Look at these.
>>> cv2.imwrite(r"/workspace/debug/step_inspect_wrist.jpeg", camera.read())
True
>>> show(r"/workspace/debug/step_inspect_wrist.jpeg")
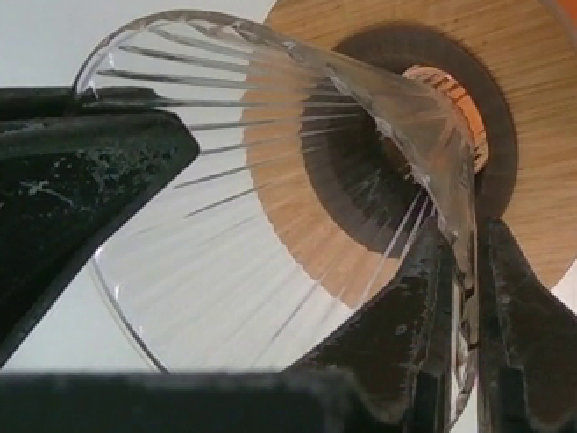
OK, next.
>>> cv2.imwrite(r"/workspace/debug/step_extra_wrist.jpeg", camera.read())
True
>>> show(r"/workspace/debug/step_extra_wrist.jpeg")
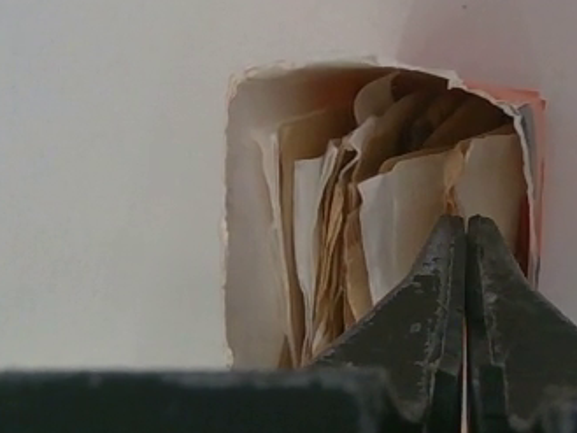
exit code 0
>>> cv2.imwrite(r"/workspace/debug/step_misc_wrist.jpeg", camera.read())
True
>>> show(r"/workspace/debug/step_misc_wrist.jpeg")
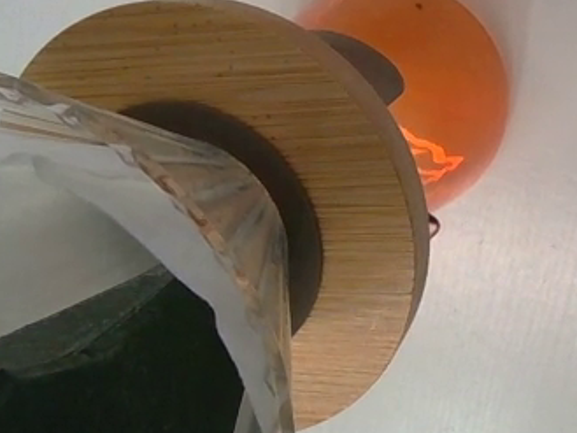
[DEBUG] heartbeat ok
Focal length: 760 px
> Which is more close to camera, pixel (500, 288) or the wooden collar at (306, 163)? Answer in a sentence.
In this photo, of pixel (500, 288) and the wooden collar at (306, 163), the one closer to the camera is the wooden collar at (306, 163).
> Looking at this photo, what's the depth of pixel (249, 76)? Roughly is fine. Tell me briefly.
The camera is separated from pixel (249, 76) by 15 cm.
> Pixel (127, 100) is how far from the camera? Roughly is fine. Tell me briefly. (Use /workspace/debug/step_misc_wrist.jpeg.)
In camera coordinates, pixel (127, 100) has a depth of 16 cm.
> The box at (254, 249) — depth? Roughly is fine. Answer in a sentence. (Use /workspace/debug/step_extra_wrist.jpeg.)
Relative to the camera, the box at (254, 249) sits at a depth of 15 cm.
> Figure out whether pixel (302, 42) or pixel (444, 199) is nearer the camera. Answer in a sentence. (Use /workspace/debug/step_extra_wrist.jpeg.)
Of pixel (444, 199) and pixel (302, 42), the shallower in depth is pixel (444, 199).
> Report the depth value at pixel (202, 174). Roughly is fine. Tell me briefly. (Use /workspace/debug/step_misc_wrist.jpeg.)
Pixel (202, 174) has a depth from the camera of 12 cm.
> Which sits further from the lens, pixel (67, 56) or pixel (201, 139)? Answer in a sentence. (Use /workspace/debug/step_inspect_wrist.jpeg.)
Comparing how far pixel (201, 139) and pixel (67, 56) are from the camera, the farther is pixel (67, 56).
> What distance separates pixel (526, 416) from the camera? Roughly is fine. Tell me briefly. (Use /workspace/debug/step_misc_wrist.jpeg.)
From the lens, pixel (526, 416) is about 32 cm away.
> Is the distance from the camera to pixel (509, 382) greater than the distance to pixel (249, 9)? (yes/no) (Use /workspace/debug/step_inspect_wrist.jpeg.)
no
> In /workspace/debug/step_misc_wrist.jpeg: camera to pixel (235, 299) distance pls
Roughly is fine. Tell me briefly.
Pixel (235, 299) has a depth from the camera of 10 cm.
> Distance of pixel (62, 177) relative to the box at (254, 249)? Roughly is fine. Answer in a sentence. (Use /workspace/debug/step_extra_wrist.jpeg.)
In the real scene, the box at (254, 249) and pixel (62, 177) are separated by 16 cm, point to point.
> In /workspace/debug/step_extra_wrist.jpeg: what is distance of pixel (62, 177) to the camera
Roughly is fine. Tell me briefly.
The range from the camera to pixel (62, 177) is 29 cm.
